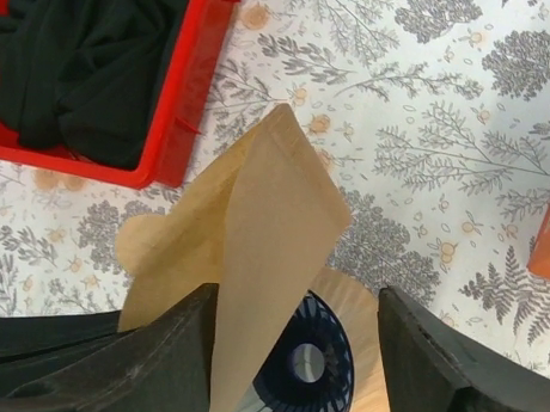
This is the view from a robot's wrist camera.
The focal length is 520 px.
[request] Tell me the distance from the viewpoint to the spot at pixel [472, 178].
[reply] Roughly 42.1 centimeters from the viewpoint.
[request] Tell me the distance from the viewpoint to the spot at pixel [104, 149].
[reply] Roughly 51.9 centimeters from the viewpoint.
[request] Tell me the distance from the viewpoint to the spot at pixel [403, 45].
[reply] Roughly 47.1 centimeters from the viewpoint.
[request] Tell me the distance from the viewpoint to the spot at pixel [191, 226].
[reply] Roughly 12.9 centimeters from the viewpoint.
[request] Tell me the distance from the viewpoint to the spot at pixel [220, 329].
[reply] Roughly 15.0 centimeters from the viewpoint.
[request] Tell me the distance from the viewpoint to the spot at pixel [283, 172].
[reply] Roughly 13.6 centimeters from the viewpoint.
